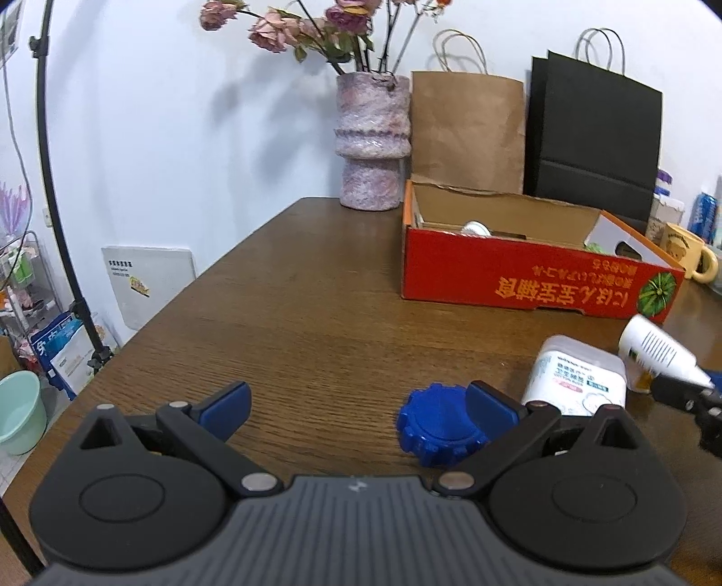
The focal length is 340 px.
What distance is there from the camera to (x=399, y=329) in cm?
27.1

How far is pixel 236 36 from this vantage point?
52.6 centimetres

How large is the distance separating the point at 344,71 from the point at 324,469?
58.8cm

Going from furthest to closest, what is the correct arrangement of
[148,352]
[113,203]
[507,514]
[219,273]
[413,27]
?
1. [113,203]
2. [413,27]
3. [219,273]
4. [148,352]
5. [507,514]

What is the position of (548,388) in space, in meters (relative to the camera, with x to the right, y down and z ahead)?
(0.102, 0.047, 0.157)

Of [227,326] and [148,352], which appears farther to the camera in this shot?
[227,326]

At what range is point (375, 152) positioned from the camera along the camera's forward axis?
0.499 m

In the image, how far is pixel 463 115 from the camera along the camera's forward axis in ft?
1.630

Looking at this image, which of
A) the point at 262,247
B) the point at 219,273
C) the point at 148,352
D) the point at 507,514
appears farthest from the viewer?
the point at 262,247

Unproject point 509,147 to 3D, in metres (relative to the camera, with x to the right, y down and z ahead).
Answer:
(0.260, -0.266, 0.500)

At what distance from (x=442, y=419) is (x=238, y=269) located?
0.285 meters

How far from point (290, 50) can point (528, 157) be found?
1.675 feet

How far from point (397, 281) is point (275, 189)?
477 millimetres

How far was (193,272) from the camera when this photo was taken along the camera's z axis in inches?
33.54

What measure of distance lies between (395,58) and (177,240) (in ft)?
2.316

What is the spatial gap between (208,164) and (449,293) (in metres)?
0.669

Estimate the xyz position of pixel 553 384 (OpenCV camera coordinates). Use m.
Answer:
(0.106, 0.046, 0.158)

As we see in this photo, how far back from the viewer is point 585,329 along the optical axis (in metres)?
0.268

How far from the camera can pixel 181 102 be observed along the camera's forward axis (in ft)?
2.032

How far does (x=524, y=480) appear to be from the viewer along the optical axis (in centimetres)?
5.5

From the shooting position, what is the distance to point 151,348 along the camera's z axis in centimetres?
24.1

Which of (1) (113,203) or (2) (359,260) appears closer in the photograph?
(2) (359,260)

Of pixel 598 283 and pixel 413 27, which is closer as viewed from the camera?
pixel 598 283
